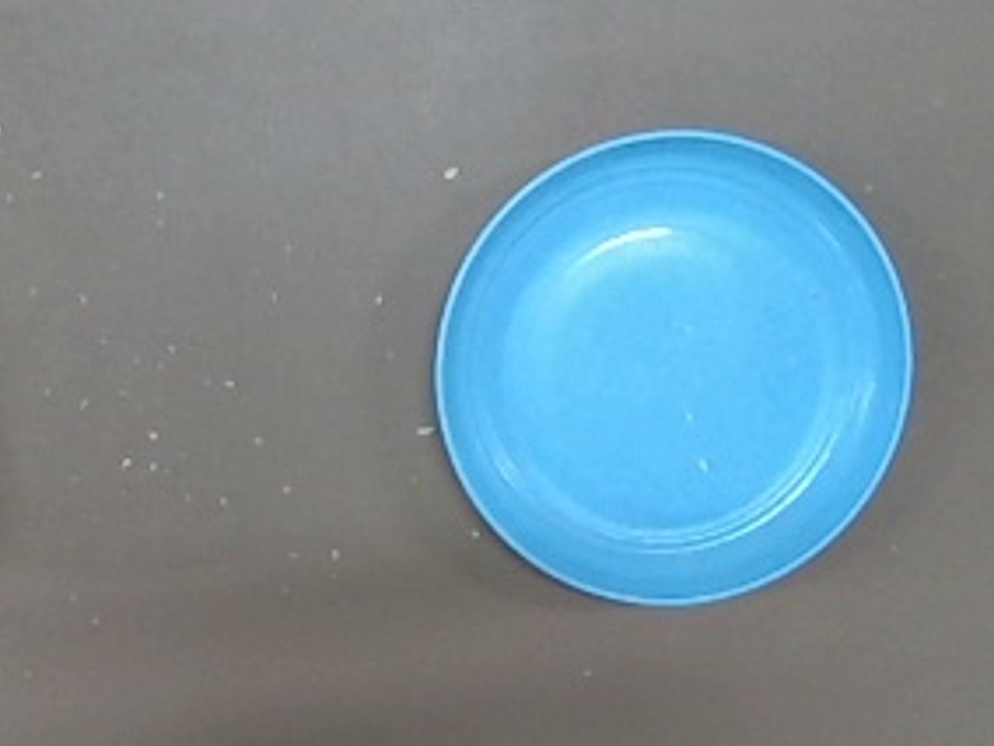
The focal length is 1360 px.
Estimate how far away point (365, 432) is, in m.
0.598
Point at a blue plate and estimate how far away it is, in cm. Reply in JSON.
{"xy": [677, 351], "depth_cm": 58.2}
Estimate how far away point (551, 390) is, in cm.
58.4
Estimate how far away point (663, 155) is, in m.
0.560
